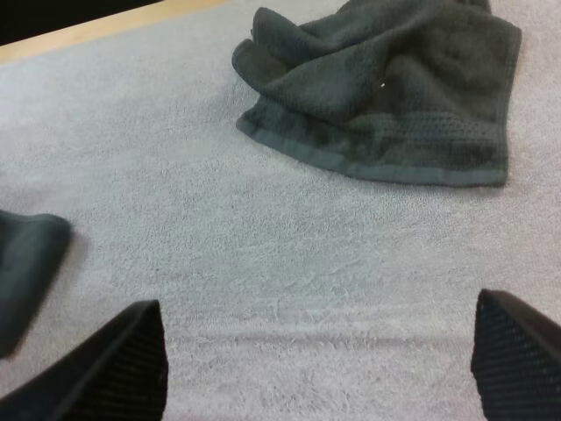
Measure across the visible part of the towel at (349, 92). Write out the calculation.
Actual size ~ 22.5 cm
Edge pixels: (260, 92), (509, 92)
Size in pixels = 509 - 260 = 249 px
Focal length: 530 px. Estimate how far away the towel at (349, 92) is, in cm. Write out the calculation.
Depth = focal length * actual size / size in pixels = 530 * 22.5 / 249 = 47.9 cm
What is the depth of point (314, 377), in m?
0.40
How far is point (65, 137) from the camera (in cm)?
65.6
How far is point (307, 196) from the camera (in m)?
0.48
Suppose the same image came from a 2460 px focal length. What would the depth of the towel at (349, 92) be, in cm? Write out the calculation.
Depth = focal length * actual size / size in pixels = 2460 * 22.5 / 249 = 222.3 cm
